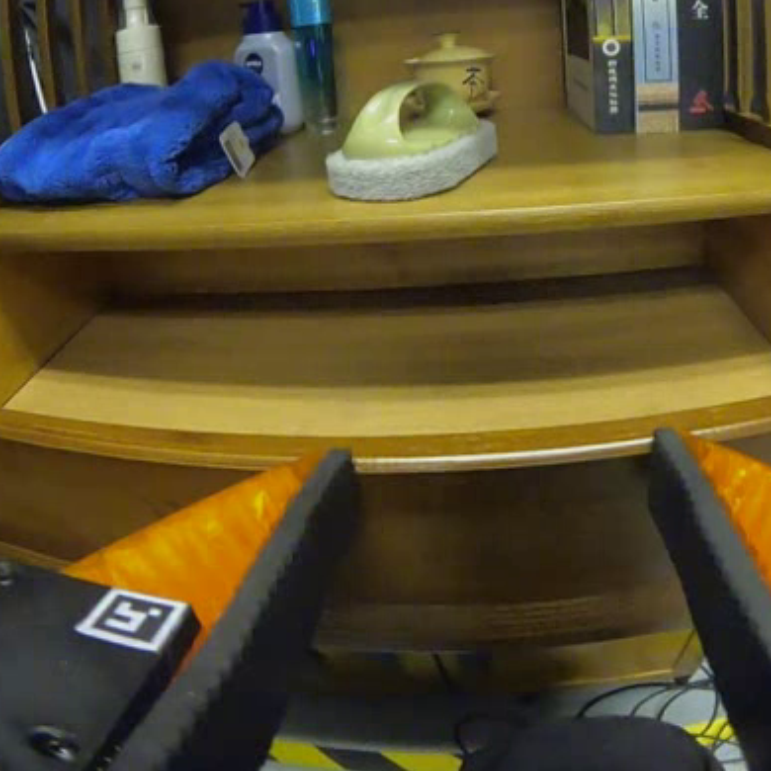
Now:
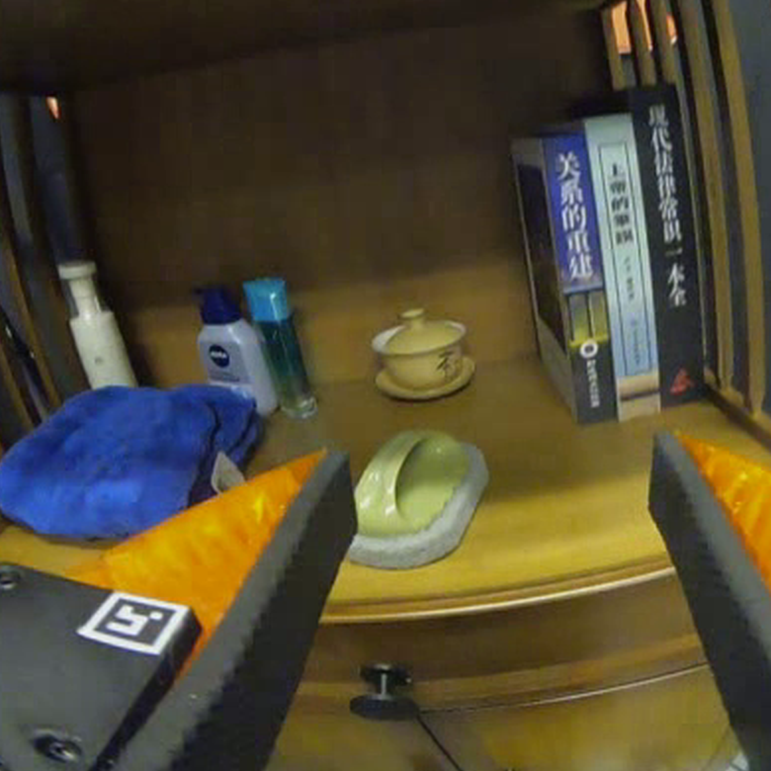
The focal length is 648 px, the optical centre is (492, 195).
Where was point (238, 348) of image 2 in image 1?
[273, 56]
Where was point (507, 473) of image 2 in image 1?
[517, 155]
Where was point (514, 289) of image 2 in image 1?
[546, 31]
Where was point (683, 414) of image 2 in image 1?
[701, 137]
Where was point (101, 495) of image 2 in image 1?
[105, 139]
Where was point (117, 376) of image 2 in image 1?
[150, 79]
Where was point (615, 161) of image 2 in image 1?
out of view
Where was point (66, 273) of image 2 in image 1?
out of view
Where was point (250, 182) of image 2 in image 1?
out of view
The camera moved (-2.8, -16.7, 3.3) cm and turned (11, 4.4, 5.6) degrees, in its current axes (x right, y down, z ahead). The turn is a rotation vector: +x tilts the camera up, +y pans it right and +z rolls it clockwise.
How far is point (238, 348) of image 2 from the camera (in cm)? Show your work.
In image 1: (273, 56)
Lens distortion: too large to triangulate
Depth by eye ≈ 53.1 cm
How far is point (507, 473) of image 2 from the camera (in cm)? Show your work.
In image 1: (517, 155)
Lens distortion: too large to triangulate
Depth by eye ≈ 41.2 cm
